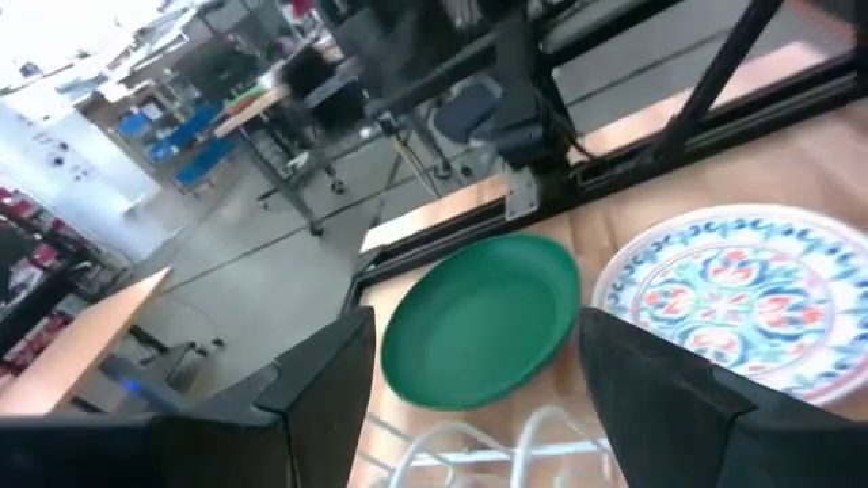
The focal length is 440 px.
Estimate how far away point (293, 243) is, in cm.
341.5
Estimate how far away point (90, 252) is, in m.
2.389
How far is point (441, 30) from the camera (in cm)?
29.1
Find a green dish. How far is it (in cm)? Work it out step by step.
Pixel: (483, 326)
Edges: (395, 392), (569, 253)
Size in pixels = √((569 − 395)² + (392 − 253)²) = 223 px
Physical size ≈ 25.2 cm
Depth = focal length × physical size ÷ size in pixels = 440 × 25.2 ÷ 223 = 49.7 cm
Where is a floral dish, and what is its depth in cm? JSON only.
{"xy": [746, 298], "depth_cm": 38.7}
